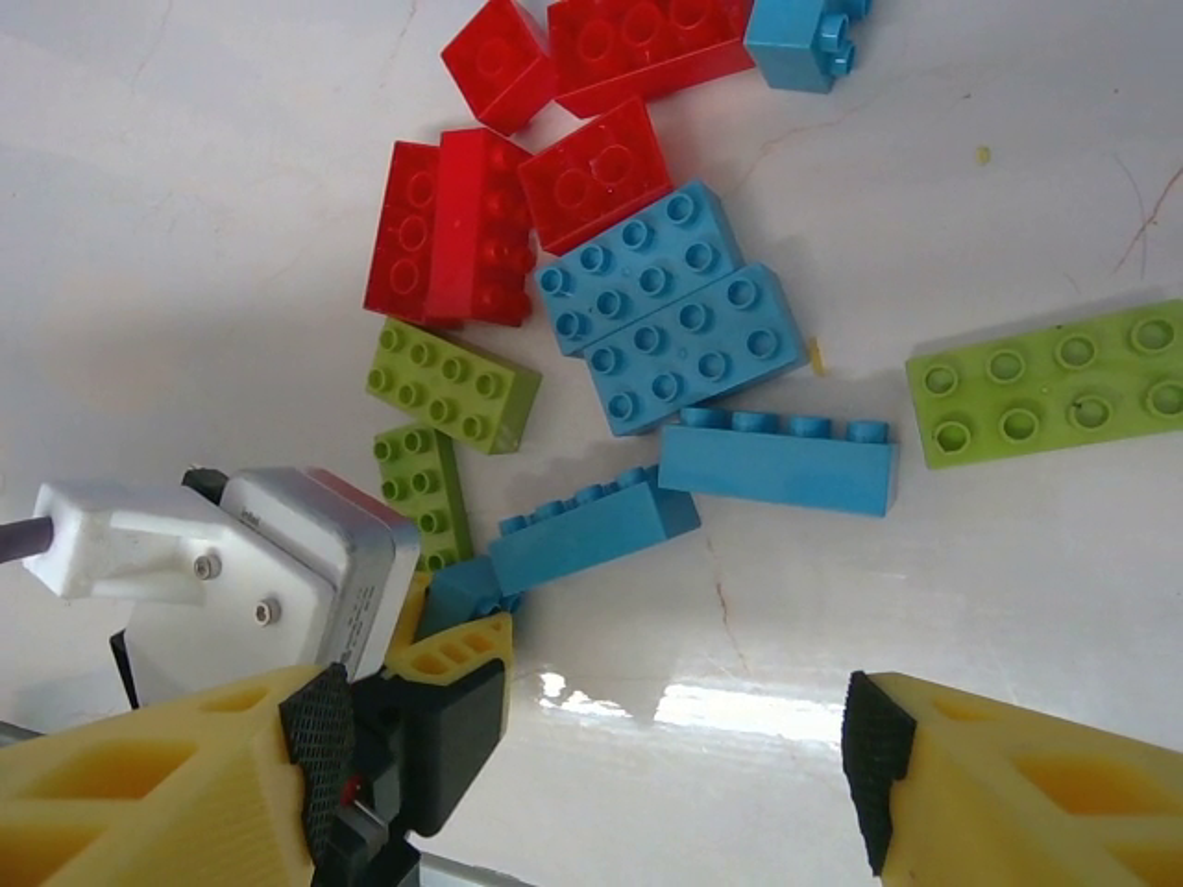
Query: The long blue brick at (668, 250) is the destination. Which way should the small green brick at (1098, 379) be pushed: left or right?
Result: left
Query: For the shorter blue brick at (721, 453), the stationary target, which direction must the small green brick at (1098, 379) be moved horizontally in the image?
Result: left
Query: To be placed on the shorter blue brick at (721, 453), does the long blue brick at (668, 250) have to go down or up in the frame?
Result: down
Query: Is the long blue brick at (668, 250) too wide to go between the gripper's fingers at their full opening of 62 millimetres? (Y/N)
Result: N
